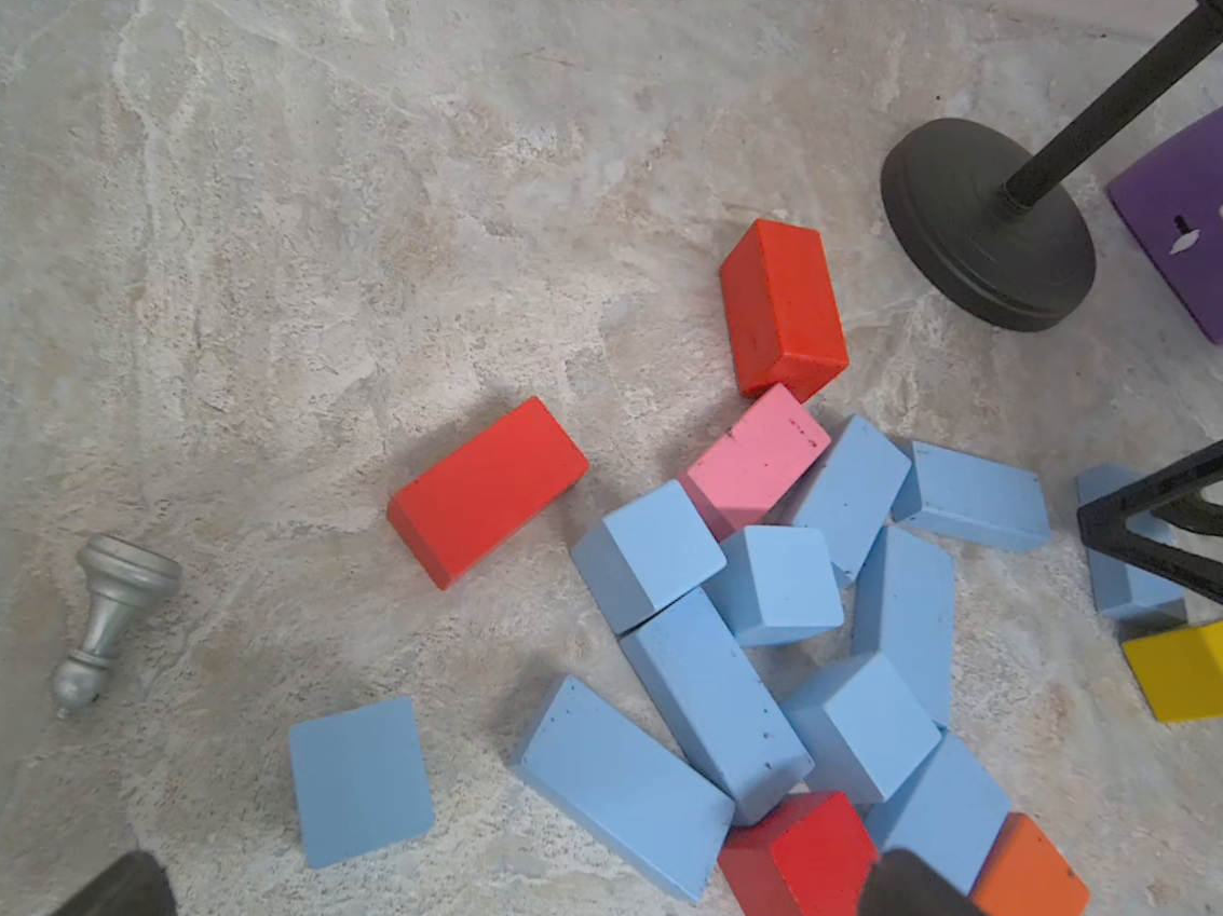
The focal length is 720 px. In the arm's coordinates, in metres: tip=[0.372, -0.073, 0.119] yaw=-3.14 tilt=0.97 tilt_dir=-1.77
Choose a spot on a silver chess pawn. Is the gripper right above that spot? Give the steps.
Silver chess pawn: pixel (109, 613)
Where the gripper would land: (407, 866)
Error right in the image ≈ -0.078 m
Error up in the image ≈ 0.052 m
Image right, in the arm's axes = (cos(yaw), sin(yaw)) = (cos(-3.14), sin(-3.14)) = (-1.000, -0.002)
Image up, in the arm's axes = (-sin(yaw), cos(yaw)) = (0.002, -1.000)
Move = error right × image right + error up × image up = -0.078 × (-1.000, -0.002) + 0.052 × (0.002, -1.000) = (0.078, -0.052) m
Goal = tip + move = (0.372, -0.073) + (0.078, -0.052) = (0.450, -0.125) m
Length of the move = √(0.078² + (-0.052)²) = 0.094 m
Lined up (within 0.02 m)? 0.094 ≥ 0.02, so no
